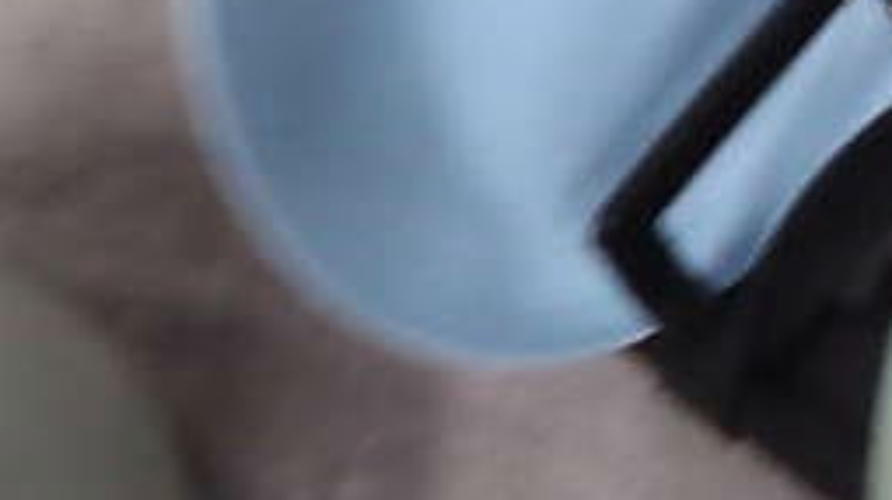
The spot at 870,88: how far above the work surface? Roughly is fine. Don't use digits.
Twenty-four millimetres.

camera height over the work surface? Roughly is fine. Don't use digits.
Three hundred sixty-six millimetres.

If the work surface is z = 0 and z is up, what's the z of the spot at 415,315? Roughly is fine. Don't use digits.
Seventy-one millimetres.

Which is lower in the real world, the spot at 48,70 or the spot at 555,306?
The spot at 48,70.

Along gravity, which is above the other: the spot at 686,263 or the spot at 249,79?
The spot at 249,79.

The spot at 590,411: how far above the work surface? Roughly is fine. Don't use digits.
Zero millimetres.

